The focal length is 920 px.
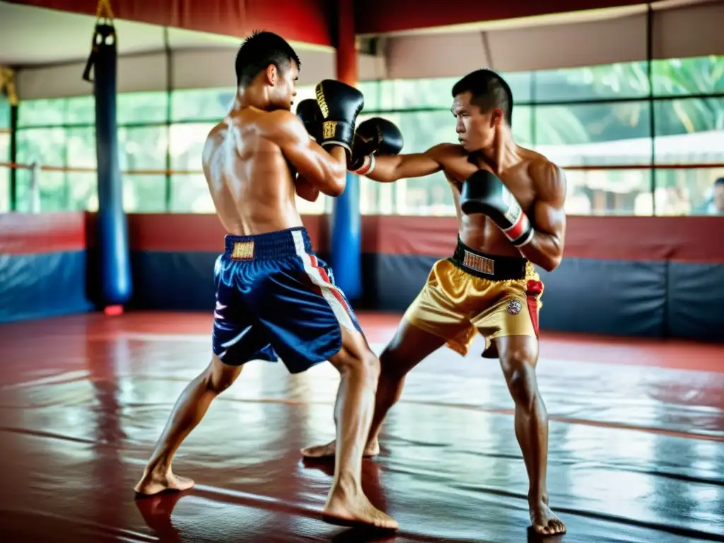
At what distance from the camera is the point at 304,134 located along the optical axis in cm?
277

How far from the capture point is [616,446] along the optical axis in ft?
11.8

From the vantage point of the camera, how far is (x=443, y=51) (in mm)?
9180

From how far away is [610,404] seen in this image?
446 centimetres

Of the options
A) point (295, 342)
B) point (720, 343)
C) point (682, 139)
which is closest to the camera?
point (295, 342)

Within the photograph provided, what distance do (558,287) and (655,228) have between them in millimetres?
895

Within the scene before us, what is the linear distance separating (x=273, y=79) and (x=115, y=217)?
5559mm

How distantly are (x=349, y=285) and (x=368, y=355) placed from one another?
5.68 m

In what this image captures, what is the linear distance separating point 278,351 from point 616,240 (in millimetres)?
5144

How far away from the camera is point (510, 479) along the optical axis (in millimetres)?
3135

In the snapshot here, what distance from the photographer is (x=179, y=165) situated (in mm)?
13984

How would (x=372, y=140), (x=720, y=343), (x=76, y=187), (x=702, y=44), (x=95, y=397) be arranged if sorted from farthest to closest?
(x=76, y=187) → (x=702, y=44) → (x=720, y=343) → (x=95, y=397) → (x=372, y=140)

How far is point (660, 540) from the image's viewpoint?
253cm

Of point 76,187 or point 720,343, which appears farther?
point 76,187

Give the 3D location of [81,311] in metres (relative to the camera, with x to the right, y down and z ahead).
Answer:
(-2.62, 0.37, 8.58)

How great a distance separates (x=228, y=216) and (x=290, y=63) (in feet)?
1.71

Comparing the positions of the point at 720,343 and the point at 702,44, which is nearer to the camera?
the point at 720,343

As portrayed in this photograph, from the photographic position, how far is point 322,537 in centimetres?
258

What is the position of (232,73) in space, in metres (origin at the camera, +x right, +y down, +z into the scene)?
(-1.66, -2.54, 11.79)

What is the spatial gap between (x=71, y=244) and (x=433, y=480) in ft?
20.6

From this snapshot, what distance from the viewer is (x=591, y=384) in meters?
4.98

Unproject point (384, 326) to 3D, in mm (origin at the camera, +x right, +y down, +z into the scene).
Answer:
(182, 447, 7484)

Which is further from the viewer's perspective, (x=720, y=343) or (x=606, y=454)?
(x=720, y=343)
